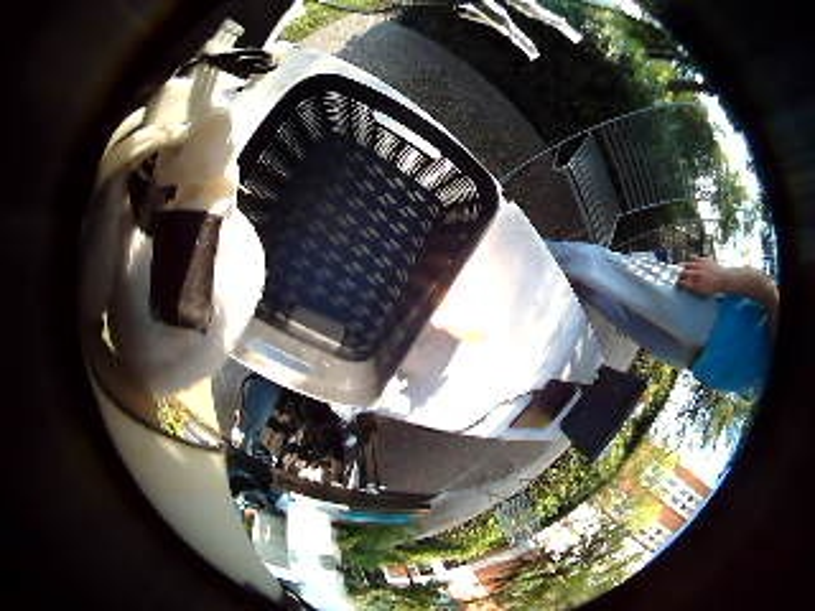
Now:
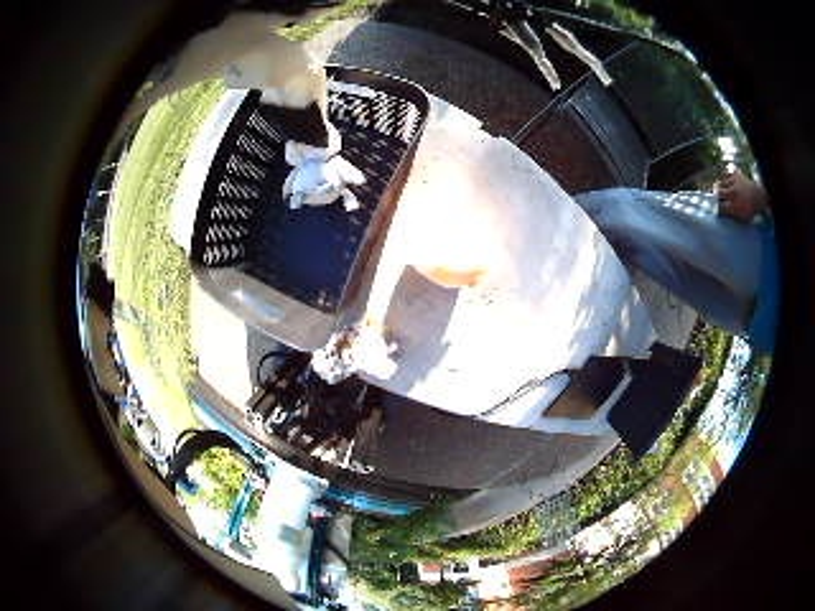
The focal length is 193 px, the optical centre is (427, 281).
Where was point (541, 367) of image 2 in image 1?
[512, 390]
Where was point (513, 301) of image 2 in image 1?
[500, 343]
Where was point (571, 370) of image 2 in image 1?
[535, 391]
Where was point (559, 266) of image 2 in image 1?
[536, 314]
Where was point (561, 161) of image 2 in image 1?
[539, 205]
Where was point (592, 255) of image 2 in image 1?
[561, 305]
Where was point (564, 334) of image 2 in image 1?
[533, 365]
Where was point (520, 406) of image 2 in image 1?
[493, 421]
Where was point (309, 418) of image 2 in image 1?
[304, 444]
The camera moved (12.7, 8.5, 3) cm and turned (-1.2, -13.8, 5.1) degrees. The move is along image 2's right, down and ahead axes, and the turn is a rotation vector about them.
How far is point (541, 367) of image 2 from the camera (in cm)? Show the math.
Match in image 1: (512, 390)
Lens distortion: too large to triangulate
Estimated depth ≈ 42.6 cm
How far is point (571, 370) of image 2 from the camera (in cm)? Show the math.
Match in image 1: (535, 391)
Lens distortion: too large to triangulate
Estimated depth ≈ 43.0 cm
